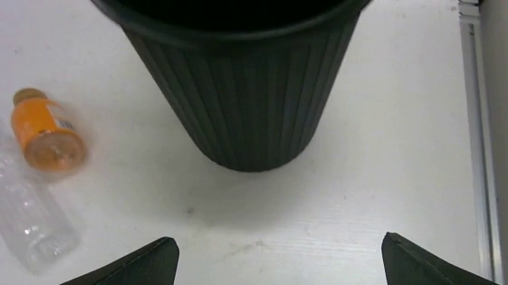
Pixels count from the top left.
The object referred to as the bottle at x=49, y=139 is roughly 12.2 cm long.
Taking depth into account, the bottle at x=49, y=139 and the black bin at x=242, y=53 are 31.1 cm apart.
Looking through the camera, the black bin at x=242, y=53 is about 22.4 cm away.
